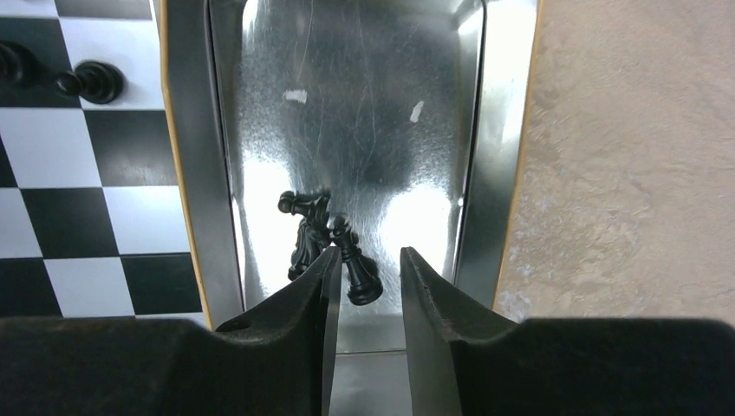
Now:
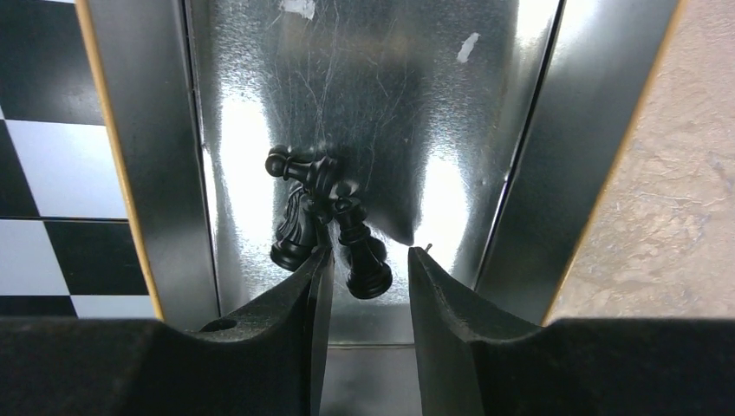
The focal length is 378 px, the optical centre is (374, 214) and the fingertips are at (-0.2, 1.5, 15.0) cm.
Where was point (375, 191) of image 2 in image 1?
[362, 220]
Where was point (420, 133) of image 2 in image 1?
[391, 174]
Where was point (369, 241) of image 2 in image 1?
[361, 259]
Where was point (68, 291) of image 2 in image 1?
[134, 312]
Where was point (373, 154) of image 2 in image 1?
[357, 193]
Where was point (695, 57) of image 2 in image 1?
[591, 103]
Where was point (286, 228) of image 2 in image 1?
[298, 254]
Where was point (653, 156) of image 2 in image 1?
[580, 177]
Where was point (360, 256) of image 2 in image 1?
[356, 271]
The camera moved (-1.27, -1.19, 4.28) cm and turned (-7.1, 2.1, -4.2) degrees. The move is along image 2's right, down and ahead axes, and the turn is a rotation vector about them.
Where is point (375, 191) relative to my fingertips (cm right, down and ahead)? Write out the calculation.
Match in image 1: (362, 220)
Lens distortion: small
Corrected for the turn = (362, 220) rotated by (7.1, -2.1, 4.2) degrees = (349, 172)
Parallax in x = 349 - 375 = -26 px
Pixels from centre = 349 - 374 = -25 px
Depth = (focal length · move right - pixels from centre · move ahead) / parallax = (378 · (-1.27) - (-25) · 4.28) / (-26) = (-480.06 - (-107)) / (-26) = -373.06 / (-26) = 14.3 cm
Right of the camera = (x - centre x) · depth / focal length = (375 - 374) · 14.3 / 378 = 0.0 cm
Down from the camera = (y - centre y) · depth / focal length = (191 - 214) · 14.3 / 378 = -0.9 cm
From the fingertips = (right, down, depth) - fingertips = (0.0, -0.9, 14.3) - (-0.2, 1.5, 15.0) = (0.2, -2.4, -0.7) cm
Would the fingertips close on that exact spot? no
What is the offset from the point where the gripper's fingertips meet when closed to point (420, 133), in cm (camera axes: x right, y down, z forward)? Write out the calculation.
Match in image 1: (391, 174)
Lens distortion: small
Corrected for the turn = (391, 174) rotated by (7.1, -2.1, 4.2) degrees = (382, 127)
Parallax in x = 382 - 420 = -38 px
Pixels from centre = 382 - 374 = 8 px
Depth = (focal length · move right - pixels from centre · move ahead) / parallax = (378 · (-1.27) - 8 · 4.28) / (-38) = (-480.06 - 34.24) / (-38) = -514.3 / (-38) = 13.5 cm
Right of the camera = (x - centre x) · depth / focal length = (420 - 374) · 13.5 / 378 = 1.6 cm
Down from the camera = (y - centre y) · depth / focal length = (133 - 214) · 13.5 / 378 = -2.9 cm
From the fingertips = (right, down, depth) - fingertips = (1.6, -2.9, 13.5) - (-0.2, 1.5, 15.0) = (1.8, -4.4, -1.5) cm
Would the fingertips close on that exact spot? no
